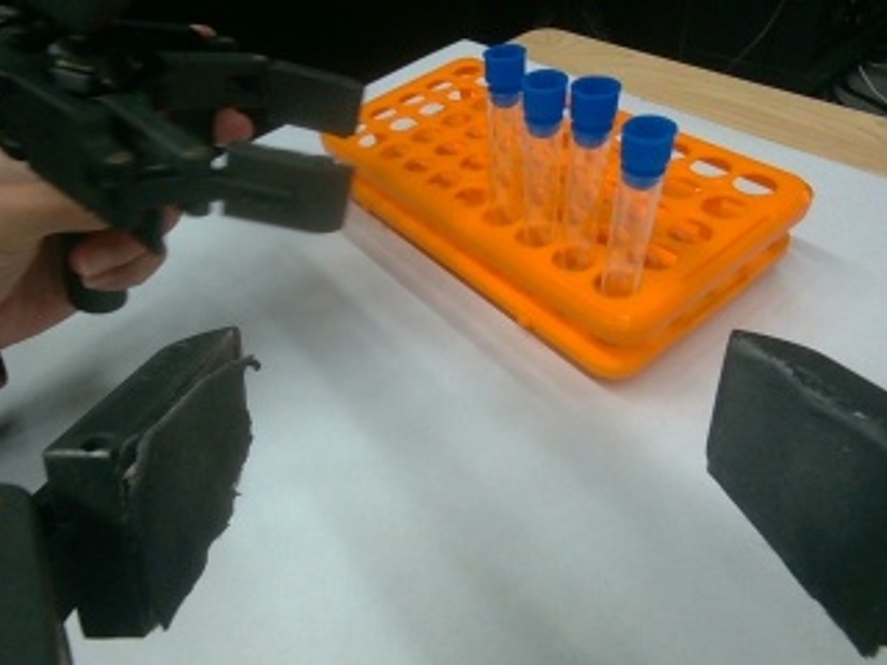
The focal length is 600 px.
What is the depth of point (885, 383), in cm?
24.0
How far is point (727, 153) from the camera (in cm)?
28.2
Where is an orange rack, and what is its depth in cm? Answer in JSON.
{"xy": [735, 200], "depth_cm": 26.0}
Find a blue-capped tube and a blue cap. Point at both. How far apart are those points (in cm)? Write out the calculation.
Blue-capped tube: pixel (650, 131), depth ≈ 18.5 cm
Blue cap: pixel (541, 90), depth ≈ 20.6 cm
Gap across the image ≈ 3.6 cm
Depth gap = 20.6 - 18.5 = 2.1 cm
Straight-line distance = sqrt(gap across the image^2 + depth gap^2) = sqrt(3.6^2 + 2.1^2) = 4.2 cm
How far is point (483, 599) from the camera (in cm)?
20.9
